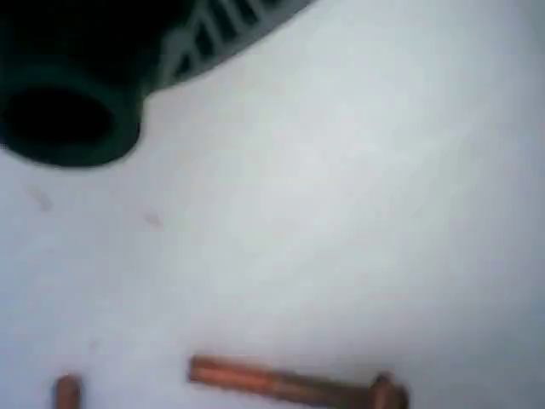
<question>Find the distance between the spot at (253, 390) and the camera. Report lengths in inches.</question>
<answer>Roughly 8.2 inches.</answer>
